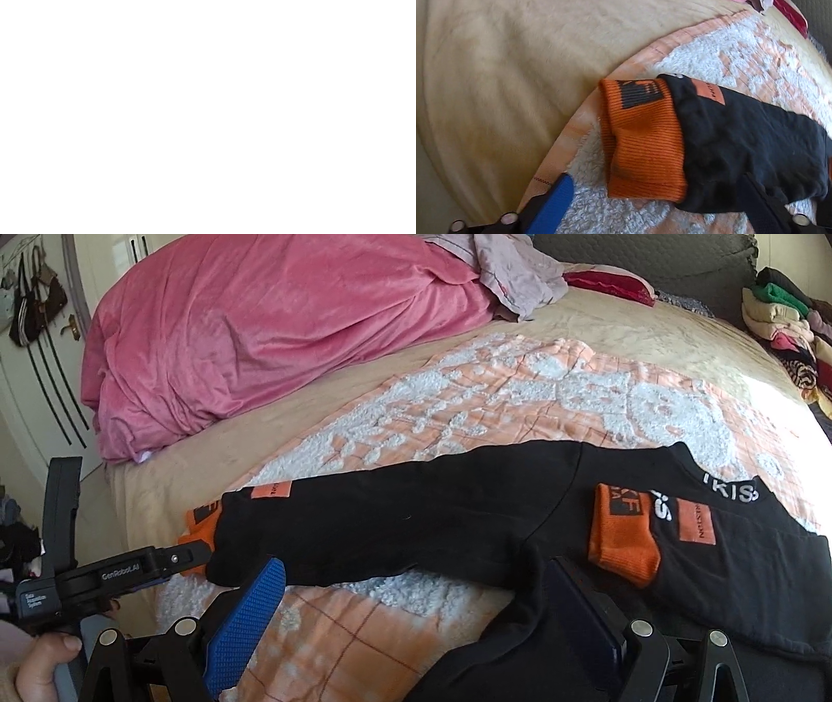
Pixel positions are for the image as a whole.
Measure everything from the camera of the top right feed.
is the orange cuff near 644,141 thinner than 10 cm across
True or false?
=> true
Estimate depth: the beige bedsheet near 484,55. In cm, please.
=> That's 11.5 cm.
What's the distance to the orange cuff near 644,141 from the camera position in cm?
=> About 11.9 cm.
